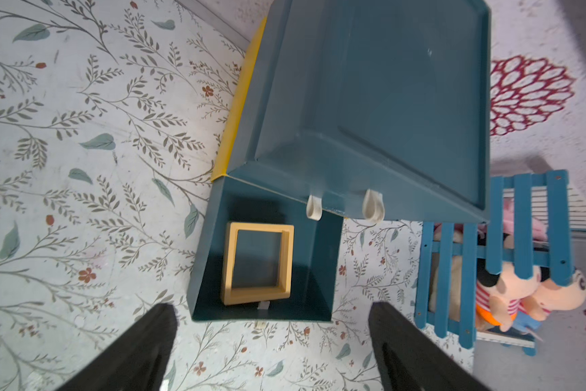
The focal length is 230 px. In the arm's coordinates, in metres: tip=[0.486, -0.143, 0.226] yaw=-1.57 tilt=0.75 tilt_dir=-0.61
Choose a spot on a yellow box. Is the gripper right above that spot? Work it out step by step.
Yellow box: at (241, 295)
Going straight down, the gripper lands at: (199, 251)
Gap right in the image ~ 0.052 m
Gap up in the image ~ -0.054 m
Image right, in the arm's axes = (cos(yaw), sin(yaw)) = (cos(-1.57), sin(-1.57)) = (0.001, -1.000)
Image up, in the arm's axes = (-sin(yaw), cos(yaw)) = (1.000, 0.001)
Move = gap right * image right + gap up * image up = 0.052 * (0.001, -1.000) + (-0.054) * (1.000, 0.001) = (-0.054, -0.052) m
Target = tip + move = (0.486, -0.143) + (-0.054, -0.052) = (0.432, -0.195) m
Length of the move = sqrt((-0.054)**2 + (-0.052)**2) = 0.075 m
Lined up (within 0.02 m)? 0.075 >= 0.02, so no
